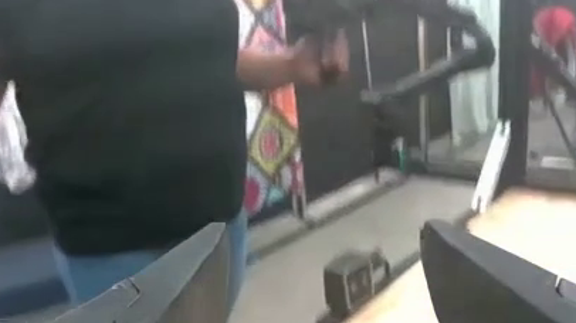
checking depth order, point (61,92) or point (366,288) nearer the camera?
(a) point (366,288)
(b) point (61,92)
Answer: (a)
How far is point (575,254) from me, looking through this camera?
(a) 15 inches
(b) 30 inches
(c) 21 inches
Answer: (c)
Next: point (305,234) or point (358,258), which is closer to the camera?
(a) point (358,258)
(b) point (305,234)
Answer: (a)
